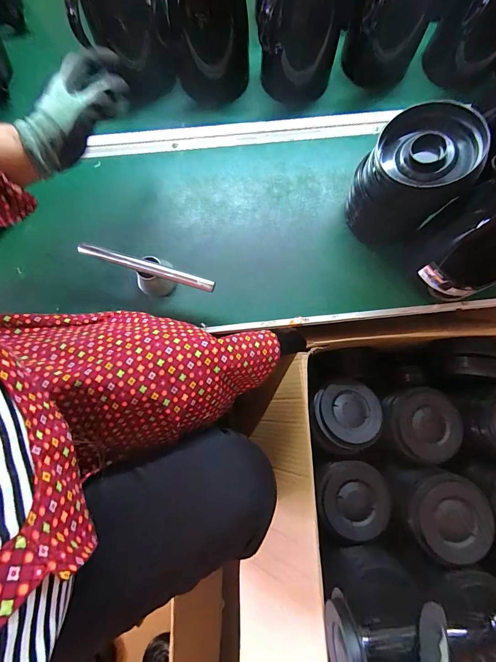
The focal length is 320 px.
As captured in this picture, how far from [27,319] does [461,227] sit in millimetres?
585

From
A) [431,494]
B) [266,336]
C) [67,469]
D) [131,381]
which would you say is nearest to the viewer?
[67,469]

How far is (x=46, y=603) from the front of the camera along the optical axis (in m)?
0.233

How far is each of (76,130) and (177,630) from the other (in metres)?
1.461

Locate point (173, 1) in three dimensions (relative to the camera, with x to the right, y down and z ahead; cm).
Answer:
(-11.0, -48.5, 45.3)

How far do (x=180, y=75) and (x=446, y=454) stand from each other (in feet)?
2.691

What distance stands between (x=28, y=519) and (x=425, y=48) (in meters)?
0.862

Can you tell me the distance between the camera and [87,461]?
0.415m

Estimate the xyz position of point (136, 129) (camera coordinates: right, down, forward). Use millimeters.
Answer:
(-196, -356, 555)

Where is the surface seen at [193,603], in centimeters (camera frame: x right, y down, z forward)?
(-19.1, 95.5, 118.8)

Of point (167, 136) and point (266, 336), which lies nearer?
point (266, 336)

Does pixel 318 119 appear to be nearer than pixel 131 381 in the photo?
No

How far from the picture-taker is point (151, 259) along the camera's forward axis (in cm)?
46.7

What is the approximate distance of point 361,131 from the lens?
22.16 inches

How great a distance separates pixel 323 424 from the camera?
0.568 metres

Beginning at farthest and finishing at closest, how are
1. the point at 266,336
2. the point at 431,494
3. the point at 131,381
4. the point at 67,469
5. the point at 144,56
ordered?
the point at 144,56
the point at 431,494
the point at 266,336
the point at 131,381
the point at 67,469

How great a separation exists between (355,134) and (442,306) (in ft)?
1.123

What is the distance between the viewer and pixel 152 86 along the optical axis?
1.990ft

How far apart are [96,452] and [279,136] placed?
1.895 ft

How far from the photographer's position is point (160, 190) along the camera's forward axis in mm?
541

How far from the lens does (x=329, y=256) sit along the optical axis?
1.723 ft

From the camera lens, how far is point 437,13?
0.518 metres

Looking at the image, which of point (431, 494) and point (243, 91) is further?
point (243, 91)
